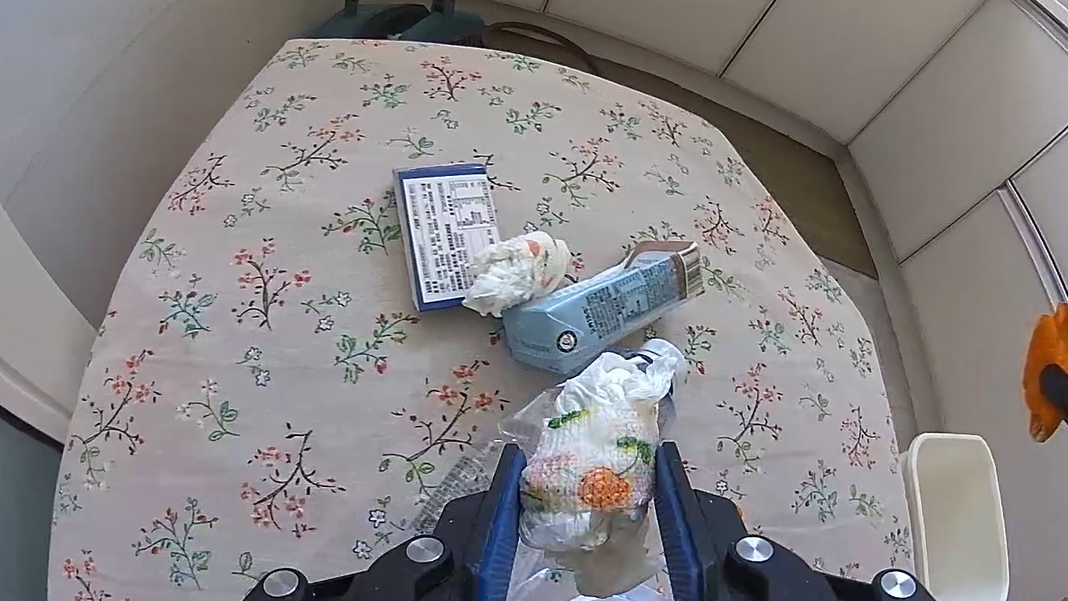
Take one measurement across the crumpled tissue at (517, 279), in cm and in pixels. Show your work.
Physical size ~ 3.5 cm
Opposite edges: (500, 241), (527, 301)
Apparent size = sqrt((527 - 500)**2 + (301 - 241)**2) = 66 px
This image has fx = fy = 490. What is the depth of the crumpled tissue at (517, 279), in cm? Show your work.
Depth = focal length * physical size / apparent size = 490 * 3.5 / 66 = 26.0 cm
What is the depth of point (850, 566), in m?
0.303
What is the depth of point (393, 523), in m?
0.215
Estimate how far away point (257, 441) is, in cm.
20.2
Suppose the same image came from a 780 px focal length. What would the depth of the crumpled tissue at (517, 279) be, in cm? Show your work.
Depth = focal length * physical size / apparent size = 780 * 3.5 / 66 = 41.4 cm
